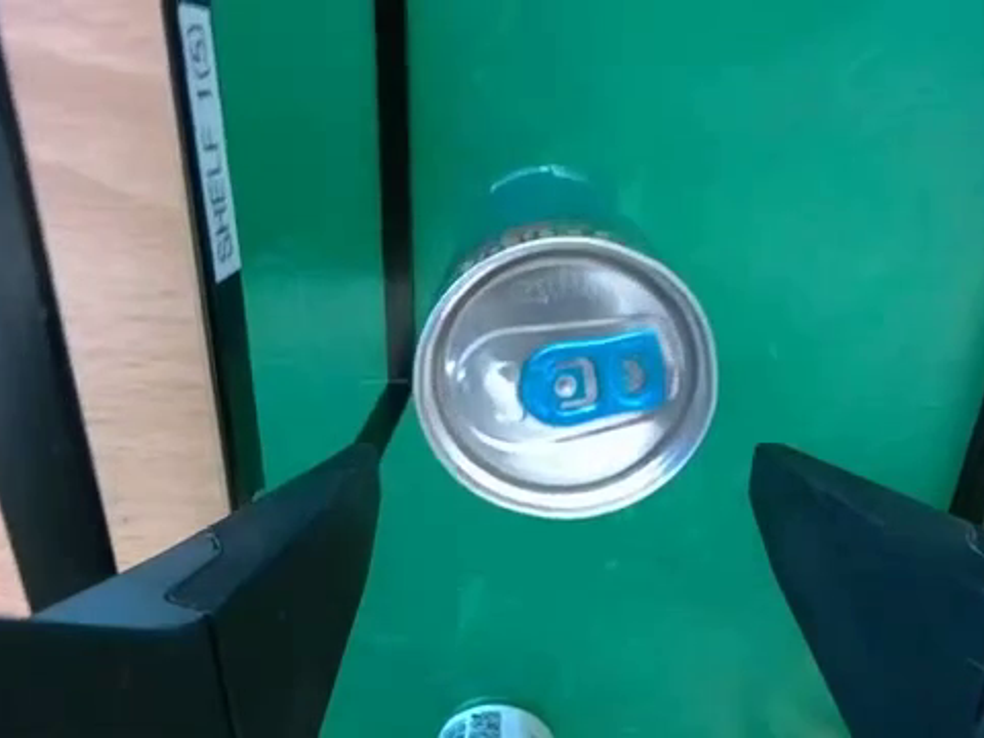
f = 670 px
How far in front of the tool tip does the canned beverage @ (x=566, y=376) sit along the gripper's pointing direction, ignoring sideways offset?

1.6 cm.

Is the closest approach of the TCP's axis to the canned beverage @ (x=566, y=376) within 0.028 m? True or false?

true

